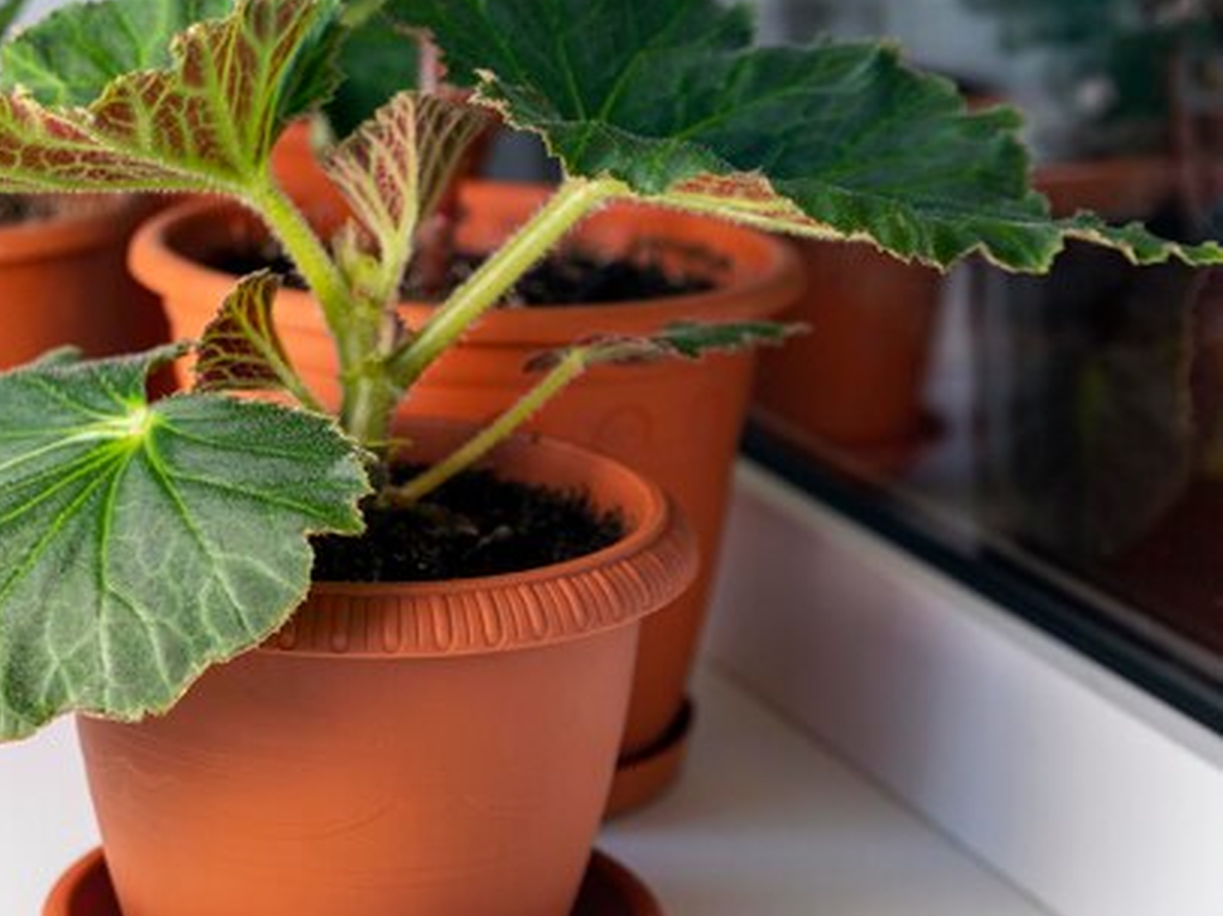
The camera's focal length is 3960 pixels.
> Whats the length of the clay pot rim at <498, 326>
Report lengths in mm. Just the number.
162
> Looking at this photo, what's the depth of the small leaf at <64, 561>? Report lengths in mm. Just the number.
773
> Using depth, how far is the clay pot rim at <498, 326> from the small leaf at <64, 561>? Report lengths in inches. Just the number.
7.3
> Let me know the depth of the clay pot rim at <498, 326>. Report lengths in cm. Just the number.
92.5
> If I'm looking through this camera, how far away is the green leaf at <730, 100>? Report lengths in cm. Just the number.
85.0
